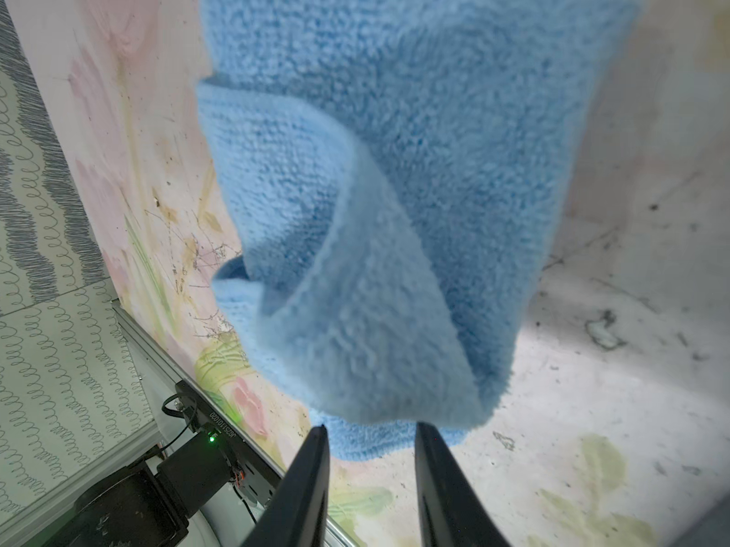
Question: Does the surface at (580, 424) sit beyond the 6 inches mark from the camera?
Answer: No

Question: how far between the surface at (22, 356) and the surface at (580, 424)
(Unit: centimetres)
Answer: Approximately 66.9 centimetres

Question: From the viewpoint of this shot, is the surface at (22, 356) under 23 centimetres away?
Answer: No

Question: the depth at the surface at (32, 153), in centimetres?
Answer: Approximately 38.5 centimetres

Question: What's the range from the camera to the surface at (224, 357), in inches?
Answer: Approximately 11.5 inches

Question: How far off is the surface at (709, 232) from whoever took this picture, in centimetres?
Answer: Approximately 7.3 centimetres

